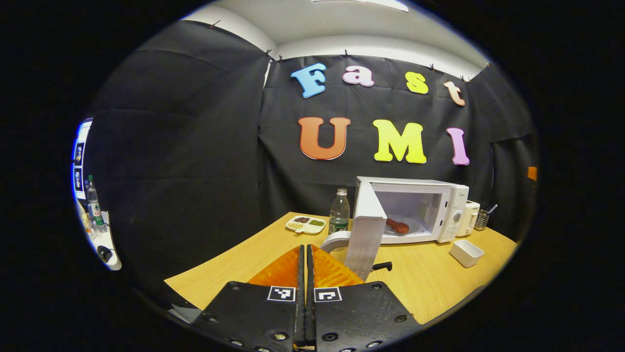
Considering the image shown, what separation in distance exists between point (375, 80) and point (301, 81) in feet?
1.742

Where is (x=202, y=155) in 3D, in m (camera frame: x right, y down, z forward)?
(-0.496, -0.117, 0.592)

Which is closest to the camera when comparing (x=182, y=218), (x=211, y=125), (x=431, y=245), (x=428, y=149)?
(x=431, y=245)

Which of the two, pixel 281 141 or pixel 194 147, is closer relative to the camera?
pixel 194 147

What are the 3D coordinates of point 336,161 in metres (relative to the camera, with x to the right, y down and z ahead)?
(0.150, -0.107, 0.873)

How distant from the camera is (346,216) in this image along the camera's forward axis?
1.407 feet

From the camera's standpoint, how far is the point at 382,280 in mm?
255

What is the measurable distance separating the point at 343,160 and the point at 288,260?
2.645ft

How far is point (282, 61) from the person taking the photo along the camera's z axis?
92.8 centimetres

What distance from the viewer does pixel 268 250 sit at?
0.393 m

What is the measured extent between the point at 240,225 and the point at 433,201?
0.914m

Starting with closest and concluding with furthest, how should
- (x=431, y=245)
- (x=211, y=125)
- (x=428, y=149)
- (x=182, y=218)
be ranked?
(x=431, y=245)
(x=182, y=218)
(x=211, y=125)
(x=428, y=149)

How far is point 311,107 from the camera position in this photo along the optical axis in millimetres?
902

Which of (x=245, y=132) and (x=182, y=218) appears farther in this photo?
(x=245, y=132)

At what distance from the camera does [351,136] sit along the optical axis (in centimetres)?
86.4

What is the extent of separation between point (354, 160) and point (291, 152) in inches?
14.57

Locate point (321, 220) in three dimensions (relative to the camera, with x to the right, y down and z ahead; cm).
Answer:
(4.9, 21.2, 65.8)

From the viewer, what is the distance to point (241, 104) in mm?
741

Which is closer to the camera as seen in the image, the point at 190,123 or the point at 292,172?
the point at 190,123

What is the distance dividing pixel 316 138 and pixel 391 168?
491 mm

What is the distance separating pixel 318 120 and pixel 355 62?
668 millimetres

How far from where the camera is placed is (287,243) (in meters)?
0.451

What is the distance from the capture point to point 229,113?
68.3 cm
